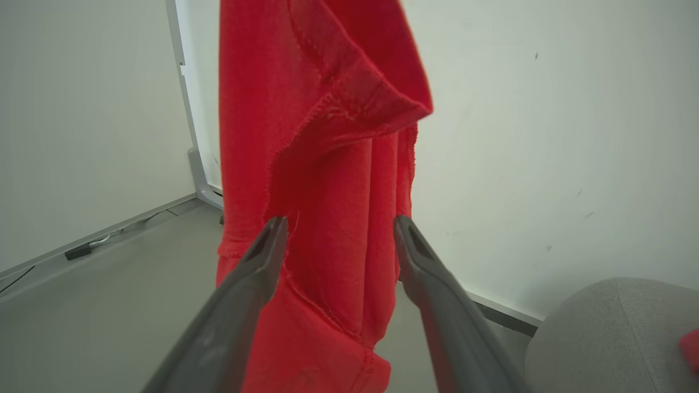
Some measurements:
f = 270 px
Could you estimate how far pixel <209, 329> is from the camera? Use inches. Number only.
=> 2.5
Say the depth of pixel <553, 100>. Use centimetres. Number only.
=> 43.2
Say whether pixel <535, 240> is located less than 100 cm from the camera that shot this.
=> Yes
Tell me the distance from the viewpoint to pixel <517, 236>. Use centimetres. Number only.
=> 55.7
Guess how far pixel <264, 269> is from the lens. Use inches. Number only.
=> 3.3
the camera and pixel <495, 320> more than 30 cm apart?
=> Yes
